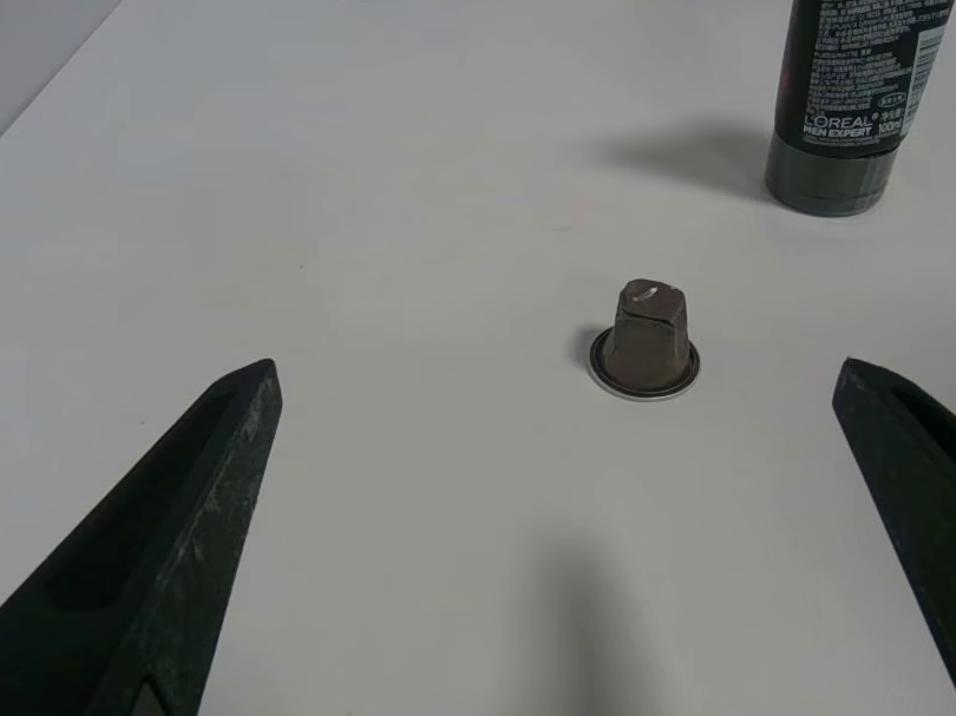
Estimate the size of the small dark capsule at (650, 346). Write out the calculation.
Real span ≈ 4.4 cm
Edges: (626, 395), (679, 289)
Span in pixels = √((679 - 626)² + (395 - 289)²) = 119 px
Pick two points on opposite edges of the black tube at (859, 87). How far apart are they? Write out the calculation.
Real span ≈ 5.6 cm
Edges: (782, 75), (919, 98)
Span in pixels = √((919 - 782)² + (98 - 75)²) = 139 px
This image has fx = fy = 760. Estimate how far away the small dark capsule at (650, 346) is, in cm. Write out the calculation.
Depth = focal length · real span / span in pixels = 760 · 4.4 / 119 = 28.1 cm
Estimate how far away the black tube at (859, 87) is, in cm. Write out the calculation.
Depth = focal length · real span / span in pixels = 760 · 5.6 / 139 = 30.6 cm
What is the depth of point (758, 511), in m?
0.250
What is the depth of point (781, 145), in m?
0.349
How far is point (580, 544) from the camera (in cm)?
24.6
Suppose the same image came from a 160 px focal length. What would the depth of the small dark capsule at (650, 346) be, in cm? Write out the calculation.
Depth = focal length · real span / span in pixels = 160 · 4.4 / 119 = 5.9 cm
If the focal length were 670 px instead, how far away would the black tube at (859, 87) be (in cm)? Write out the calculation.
Depth = focal length · real span / span in pixels = 670 · 5.6 / 139 = 27.0 cm
